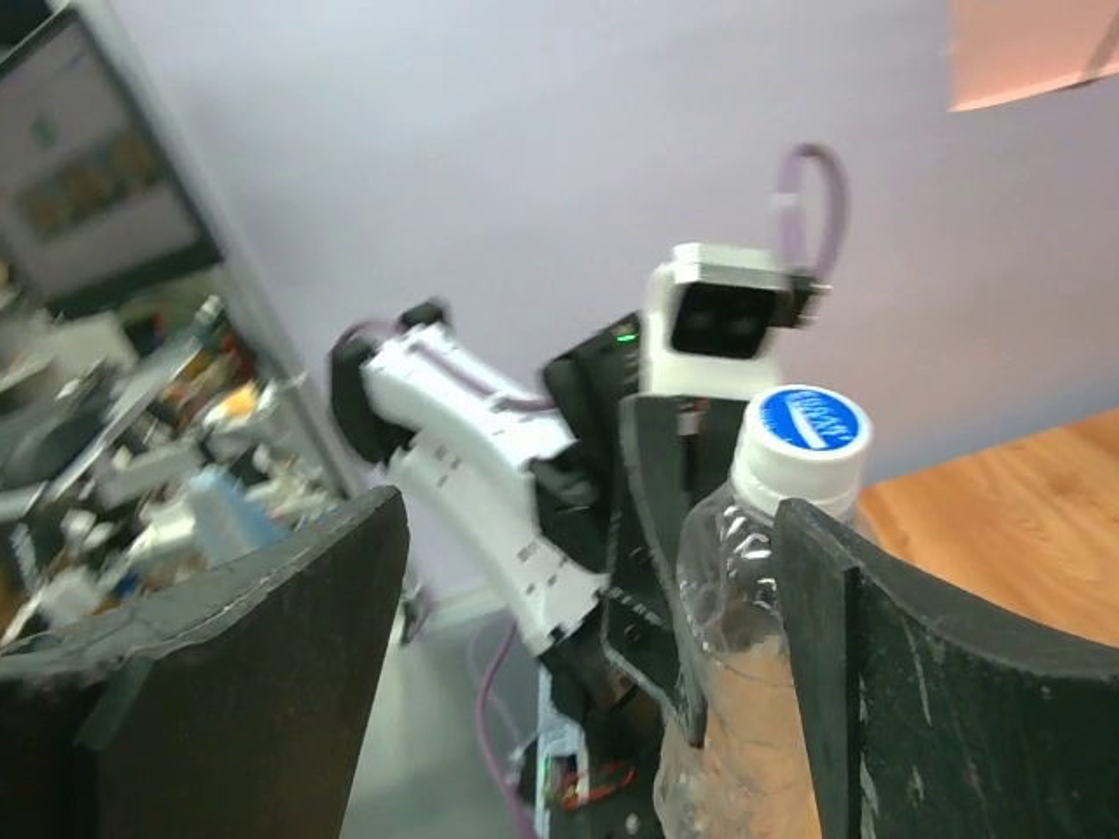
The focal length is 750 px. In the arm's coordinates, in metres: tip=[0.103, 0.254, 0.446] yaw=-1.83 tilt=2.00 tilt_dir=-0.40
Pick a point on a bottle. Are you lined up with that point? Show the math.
Bottle: pixel (735, 790)
Spot straight below the gripper: below the picture
Gap right in the picture ~ 0.003 m
Gap up in the picture ~ 0.023 m
Picture right, in the arm's axes = (cos(yaw), sin(yaw)) = (cos(-1.83), sin(-1.83)) = (-0.256, -0.967)
Picture up, in the arm's axes = (-sin(yaw), cos(yaw)) = (0.967, -0.256)
Move = gap right * picture right + gap up * picture up = 0.003 * (-0.256, -0.967) + 0.023 * (0.967, -0.256) = (0.021, -0.009) m
Goal = tip + move = (0.103, 0.254) + (0.021, -0.009) = (0.124, 0.245) m
Distance to move = sqrt(0.021**2 + (-0.009)**2) = 0.023 m
Lined up (within 0.02 m)? 0.023 >= 0.02, so no
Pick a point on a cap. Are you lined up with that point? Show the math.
Cap: pixel (806, 429)
Spot straight below the gripper: below the picture
Gap right in the picture ~ 0.048 m
Gap up in the picture ~ 0.032 m
Picture right, in the arm's axes = (cos(yaw), sin(yaw)) = (cos(-1.83), sin(-1.83)) = (-0.256, -0.967)
Picture up, in the arm's axes = (-sin(yaw), cos(yaw)) = (0.967, -0.256)
Move = gap right * picture right + gap up * picture up = 0.048 * (-0.256, -0.967) + 0.032 * (0.967, -0.256) = (0.019, -0.055) m
Goal = tip + move = (0.103, 0.254) + (0.019, -0.055) = (0.122, 0.199) m
Distance to move = sqrt(0.019**2 + (-0.055)**2) = 0.058 m
Lined up (within 0.02 m)? 0.058 >= 0.02, so no
